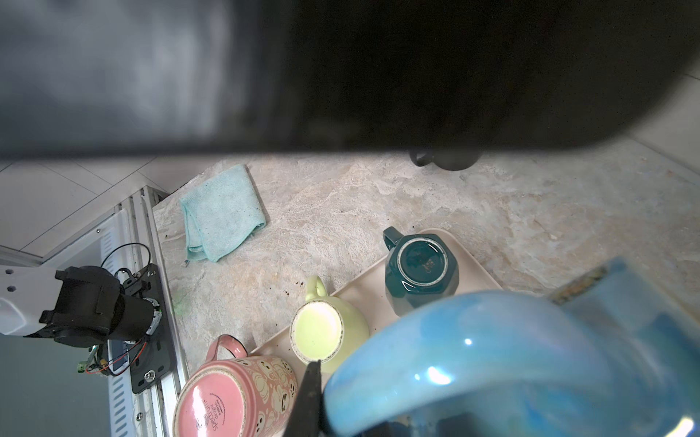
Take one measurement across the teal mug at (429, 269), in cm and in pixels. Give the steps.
Actual size ~ 6.9 cm
Edge pixels: (385, 271), (458, 269)
Size in the image = sqrt((458 - 385)**2 + (271 - 269)**2) = 73 px
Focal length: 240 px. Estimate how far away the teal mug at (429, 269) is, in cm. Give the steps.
Distance from the camera = focal length * actual size / size in the image = 240 * 6.9 / 73 = 22.7 cm
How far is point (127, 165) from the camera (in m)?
0.532
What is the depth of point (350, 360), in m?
0.073
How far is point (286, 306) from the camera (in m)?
0.378
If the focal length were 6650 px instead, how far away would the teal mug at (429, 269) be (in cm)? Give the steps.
Distance from the camera = focal length * actual size / size in the image = 6650 * 6.9 / 73 = 628.6 cm
